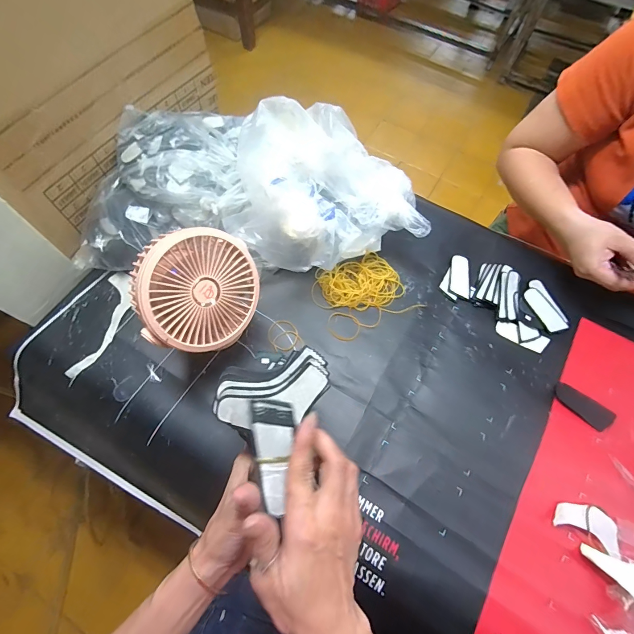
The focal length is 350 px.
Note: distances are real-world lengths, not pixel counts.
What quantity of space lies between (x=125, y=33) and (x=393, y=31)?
2076 mm

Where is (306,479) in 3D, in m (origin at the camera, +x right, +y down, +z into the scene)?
(-0.008, 0.121, 0.261)

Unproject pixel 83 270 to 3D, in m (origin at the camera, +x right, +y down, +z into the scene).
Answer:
(-0.332, -0.066, 0.498)

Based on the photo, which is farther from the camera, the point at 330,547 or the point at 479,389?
the point at 479,389

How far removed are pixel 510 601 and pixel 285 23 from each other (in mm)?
2420

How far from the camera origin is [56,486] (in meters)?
0.998

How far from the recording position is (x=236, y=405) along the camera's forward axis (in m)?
0.299

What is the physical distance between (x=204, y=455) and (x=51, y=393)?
0.234 m

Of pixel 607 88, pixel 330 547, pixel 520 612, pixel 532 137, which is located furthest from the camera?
pixel 532 137

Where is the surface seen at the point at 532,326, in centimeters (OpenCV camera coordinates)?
(29.6, 1.3, 48.0)

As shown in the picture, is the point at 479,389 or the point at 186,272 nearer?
the point at 186,272

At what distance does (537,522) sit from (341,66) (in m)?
2.079

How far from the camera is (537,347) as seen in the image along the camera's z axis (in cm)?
46.9

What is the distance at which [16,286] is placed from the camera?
43.6 centimetres

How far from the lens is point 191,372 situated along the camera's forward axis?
1.471ft

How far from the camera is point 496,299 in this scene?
488 mm

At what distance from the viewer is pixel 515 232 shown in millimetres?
664

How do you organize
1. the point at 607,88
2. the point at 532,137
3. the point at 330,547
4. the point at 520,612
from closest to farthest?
the point at 330,547
the point at 520,612
the point at 607,88
the point at 532,137

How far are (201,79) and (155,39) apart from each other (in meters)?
0.090

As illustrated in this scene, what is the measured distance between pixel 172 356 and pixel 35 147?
287 millimetres

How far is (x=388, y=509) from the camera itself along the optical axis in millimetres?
389

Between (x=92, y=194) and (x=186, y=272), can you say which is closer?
(x=186, y=272)

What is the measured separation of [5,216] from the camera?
384 mm
